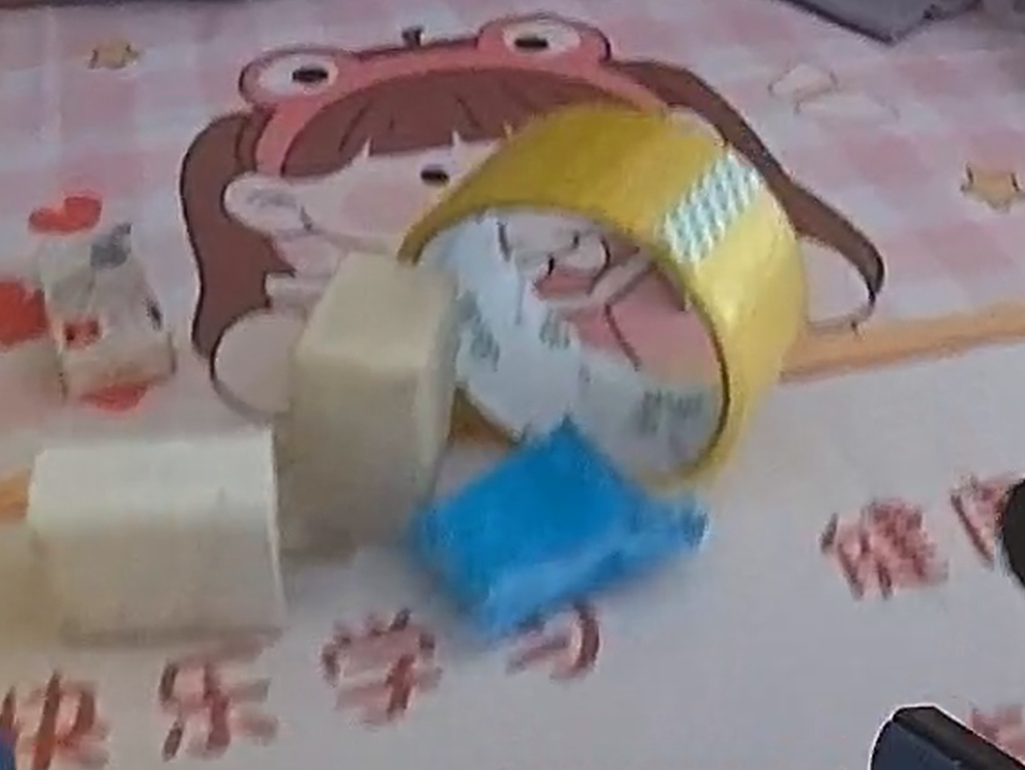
Which of the small printed packet at (x=110, y=317) or the white block at (x=162, y=537) sits with a smaller gap to the image's lower border? the white block
Suppose a gust pushed the small printed packet at (x=110, y=317) leftward in the camera's view. Would that bring it nearer to the cream block at (x=364, y=396) side to side? no
Which way would a fan aimed from the small printed packet at (x=110, y=317) at the cream block at (x=364, y=396) push the air, left or right as seen by the camera? right
